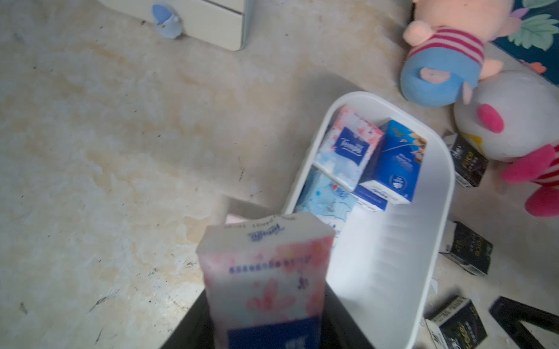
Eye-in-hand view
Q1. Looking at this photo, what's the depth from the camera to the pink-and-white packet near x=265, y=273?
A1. About 6.4 centimetres.

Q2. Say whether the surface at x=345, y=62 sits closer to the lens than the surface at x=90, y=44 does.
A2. No.

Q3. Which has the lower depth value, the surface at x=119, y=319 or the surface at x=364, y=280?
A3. The surface at x=119, y=319.

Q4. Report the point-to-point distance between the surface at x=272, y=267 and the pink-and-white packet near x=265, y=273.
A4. About 0.3 centimetres.

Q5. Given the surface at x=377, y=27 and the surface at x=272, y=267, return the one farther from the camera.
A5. The surface at x=377, y=27.

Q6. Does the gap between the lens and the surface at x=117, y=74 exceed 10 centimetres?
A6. Yes.

